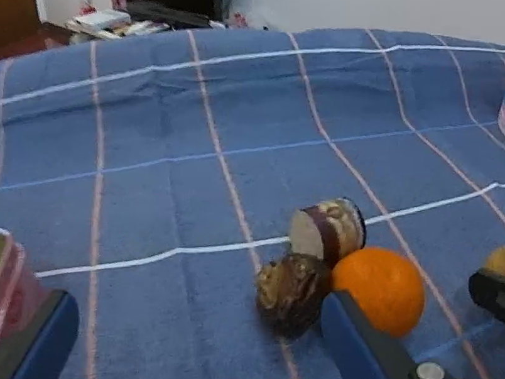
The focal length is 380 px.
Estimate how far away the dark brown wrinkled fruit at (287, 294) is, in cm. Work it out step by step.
Actual size ≈ 3.6 cm
Edges: (273, 330), (305, 254)
Size in pixels = √((305 - 273)² + (330 - 254)²) = 82 px
Distance from the camera = focal length × actual size / size in pixels = 380 × 3.6 / 82 = 16.7 cm
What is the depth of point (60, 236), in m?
0.226
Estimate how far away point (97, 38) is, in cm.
187.1
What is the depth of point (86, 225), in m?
0.233
